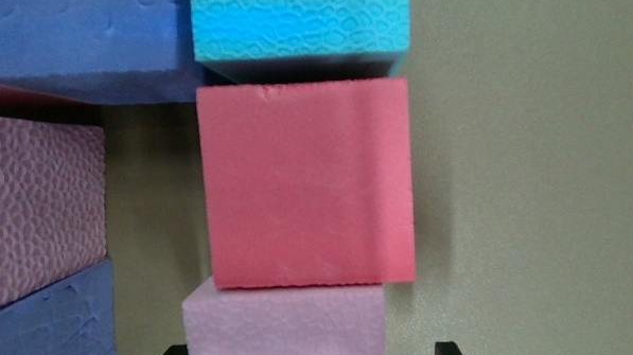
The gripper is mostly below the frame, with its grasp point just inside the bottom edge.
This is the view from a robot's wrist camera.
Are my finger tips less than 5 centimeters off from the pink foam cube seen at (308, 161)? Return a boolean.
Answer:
false
